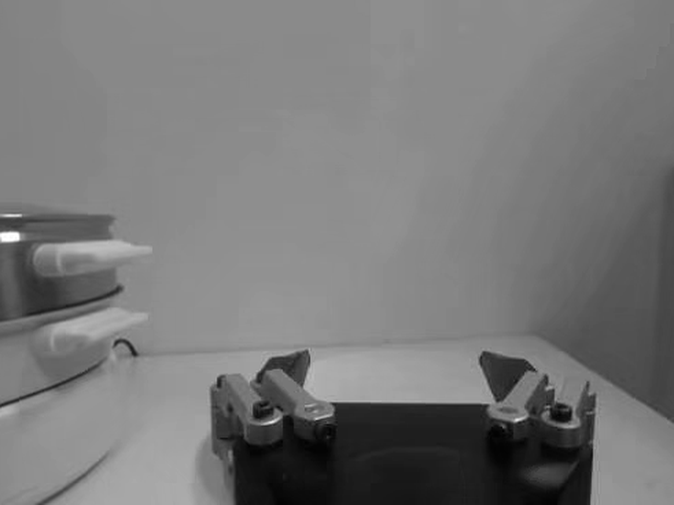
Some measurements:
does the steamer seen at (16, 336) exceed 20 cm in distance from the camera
yes
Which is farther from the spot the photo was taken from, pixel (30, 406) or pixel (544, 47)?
pixel (544, 47)
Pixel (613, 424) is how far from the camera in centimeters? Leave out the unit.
41.2
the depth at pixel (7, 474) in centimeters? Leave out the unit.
32.8
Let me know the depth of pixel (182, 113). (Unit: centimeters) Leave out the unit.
72.9
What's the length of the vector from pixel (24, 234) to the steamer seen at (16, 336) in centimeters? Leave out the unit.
7.3
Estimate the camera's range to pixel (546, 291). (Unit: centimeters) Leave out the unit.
73.5
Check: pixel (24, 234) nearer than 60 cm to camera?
yes
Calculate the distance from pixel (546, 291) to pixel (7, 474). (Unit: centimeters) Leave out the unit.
71.4
